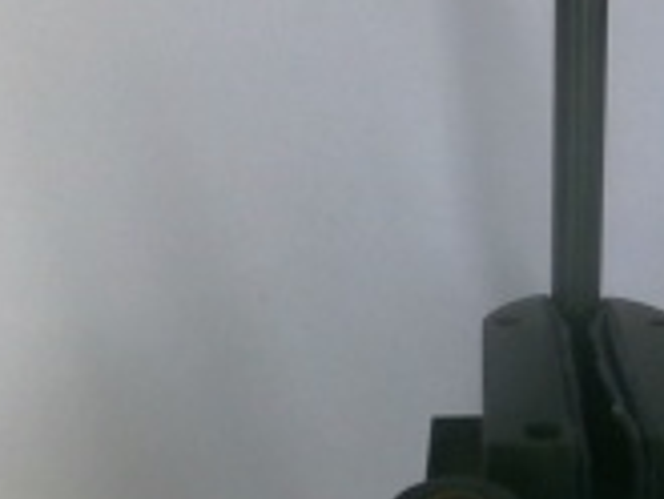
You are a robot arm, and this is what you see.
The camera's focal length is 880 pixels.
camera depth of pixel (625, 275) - 141 mm
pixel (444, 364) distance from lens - 144 mm
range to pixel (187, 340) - 155 mm
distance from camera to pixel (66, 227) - 163 mm
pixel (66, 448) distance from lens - 156 mm
